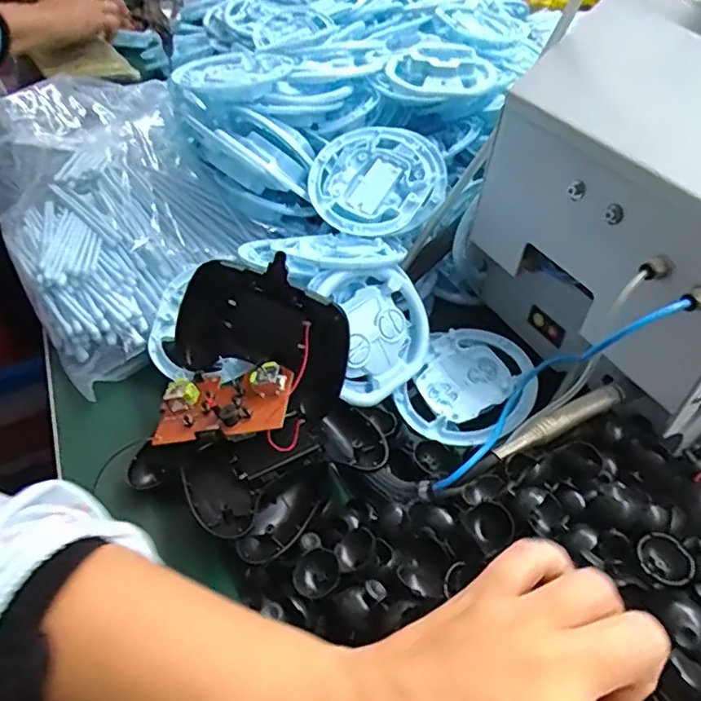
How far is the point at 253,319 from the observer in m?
0.407

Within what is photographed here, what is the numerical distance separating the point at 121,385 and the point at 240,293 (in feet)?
0.443

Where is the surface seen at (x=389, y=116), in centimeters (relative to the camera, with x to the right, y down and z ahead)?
(4.0, -23.9, 60.1)

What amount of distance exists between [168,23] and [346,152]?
46.1 cm

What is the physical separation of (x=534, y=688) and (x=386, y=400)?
0.923ft

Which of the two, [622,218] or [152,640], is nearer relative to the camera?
[152,640]

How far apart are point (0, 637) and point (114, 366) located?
0.271 metres

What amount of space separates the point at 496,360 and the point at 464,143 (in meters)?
0.231

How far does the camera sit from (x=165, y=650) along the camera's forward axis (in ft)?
0.652

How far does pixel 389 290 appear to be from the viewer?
0.449 metres

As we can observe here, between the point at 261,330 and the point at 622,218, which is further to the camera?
the point at 261,330

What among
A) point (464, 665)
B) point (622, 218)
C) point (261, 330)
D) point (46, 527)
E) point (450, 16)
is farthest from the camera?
point (450, 16)

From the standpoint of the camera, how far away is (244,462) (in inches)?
15.03

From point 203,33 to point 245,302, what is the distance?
81.5 cm

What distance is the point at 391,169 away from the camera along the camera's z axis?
0.506 metres

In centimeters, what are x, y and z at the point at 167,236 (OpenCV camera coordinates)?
(-15.5, -9.6, 49.8)

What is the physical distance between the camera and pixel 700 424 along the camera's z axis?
0.390 meters

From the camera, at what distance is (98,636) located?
0.198 m

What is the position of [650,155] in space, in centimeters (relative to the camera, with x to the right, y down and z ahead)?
(17.3, -11.3, 34.0)

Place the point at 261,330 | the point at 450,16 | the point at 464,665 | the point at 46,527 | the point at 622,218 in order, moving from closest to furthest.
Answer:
1. the point at 464,665
2. the point at 46,527
3. the point at 622,218
4. the point at 261,330
5. the point at 450,16

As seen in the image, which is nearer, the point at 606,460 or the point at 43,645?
the point at 43,645

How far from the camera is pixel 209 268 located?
1.279 feet

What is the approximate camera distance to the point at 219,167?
1.703 ft
